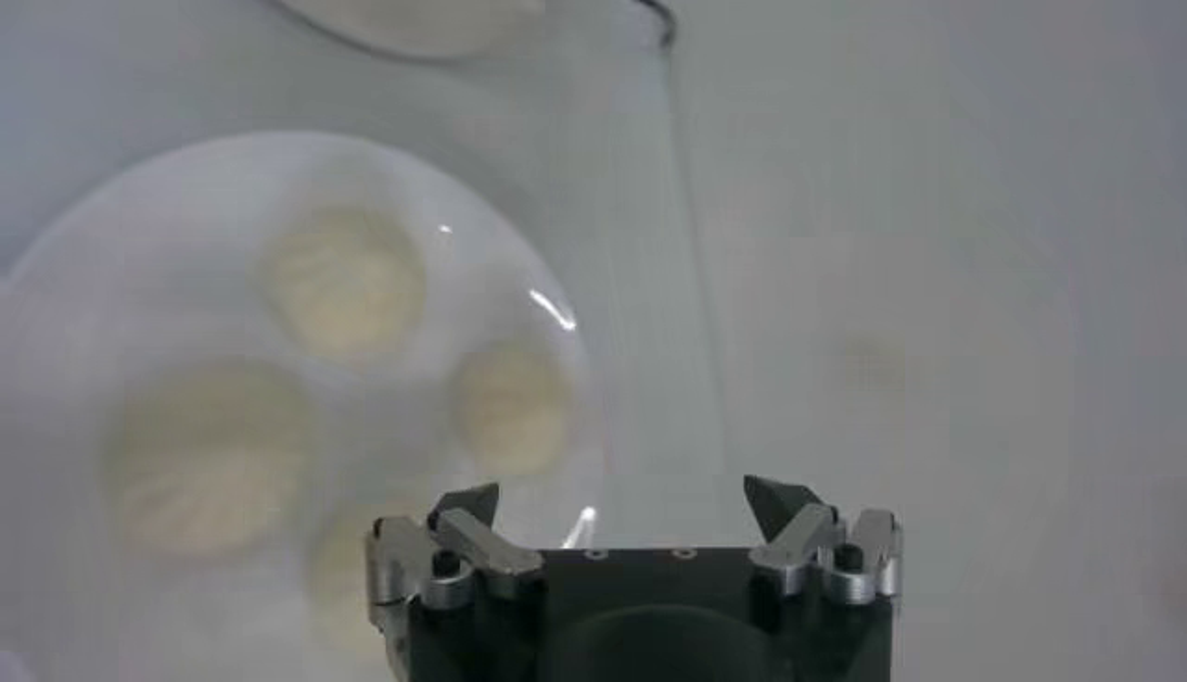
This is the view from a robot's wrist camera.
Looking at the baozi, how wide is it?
The width across the baozi works out to 87 millimetres.
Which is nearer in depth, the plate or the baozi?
Checking the plate against the baozi, the one with less depth is the plate.
